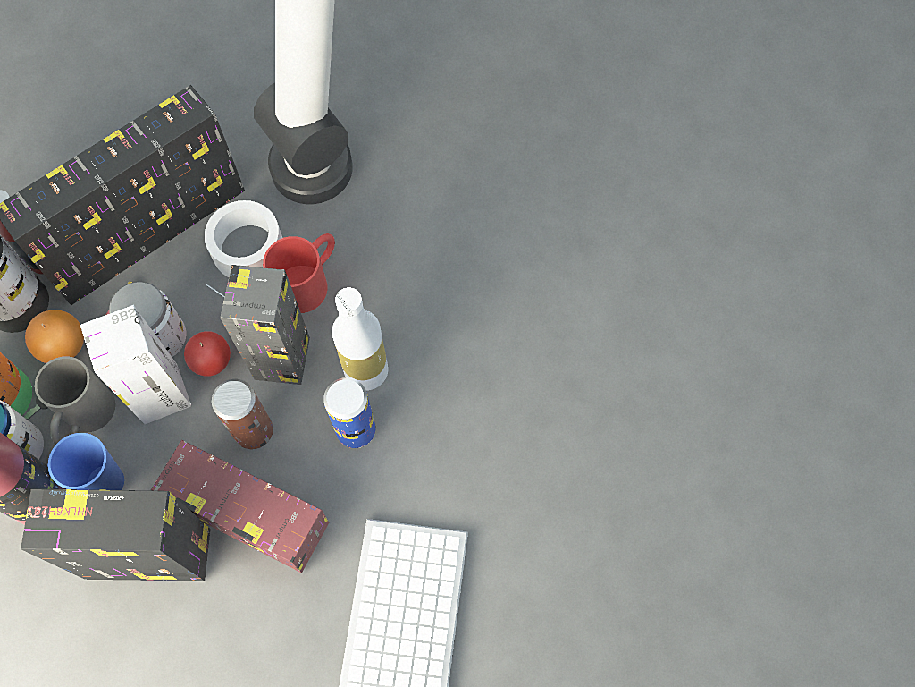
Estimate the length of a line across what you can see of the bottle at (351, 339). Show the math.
Physical size ≈ 5.7 cm
Opposite edges: (335, 343), (380, 334)
Size in pixels = √((380 - 335)² + (343 - 334)²) = 46 px
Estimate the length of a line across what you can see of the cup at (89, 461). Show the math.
Physical size ≈ 7.8 cm
Opposite edges: (48, 461), (114, 461)
Size in pixels = 114 - 48 = 66 px
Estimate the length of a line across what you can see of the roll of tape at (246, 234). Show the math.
Physical size ≈ 10.2 cm
Opposite edges: (207, 249), (277, 224)
Size in pixels = √((277 - 207)² + (249 - 224)²) = 74 px
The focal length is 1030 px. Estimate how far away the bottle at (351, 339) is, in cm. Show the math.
Distance = focal length × physical size / size in pixels = 1030 × 5.7 / 46 = 127.6 cm
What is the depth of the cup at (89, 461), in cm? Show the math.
Distance = focal length × physical size / size in pixels = 1030 × 7.8 / 66 = 121.7 cm
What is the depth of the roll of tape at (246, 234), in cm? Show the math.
Distance = focal length × physical size / size in pixels = 1030 × 10.2 / 74 = 142.0 cm
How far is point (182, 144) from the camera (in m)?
1.326
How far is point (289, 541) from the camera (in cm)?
123.3
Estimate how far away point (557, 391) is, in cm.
138.3
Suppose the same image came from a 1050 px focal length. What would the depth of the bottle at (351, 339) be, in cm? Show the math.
Distance = focal length × physical size / size in pixels = 1050 × 5.7 / 46 = 130.1 cm
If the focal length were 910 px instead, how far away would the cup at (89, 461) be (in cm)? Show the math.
Distance = focal length × physical size / size in pixels = 910 × 7.8 / 66 = 107.5 cm
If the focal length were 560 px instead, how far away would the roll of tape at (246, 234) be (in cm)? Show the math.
Distance = focal length × physical size / size in pixels = 560 × 10.2 / 74 = 77.2 cm
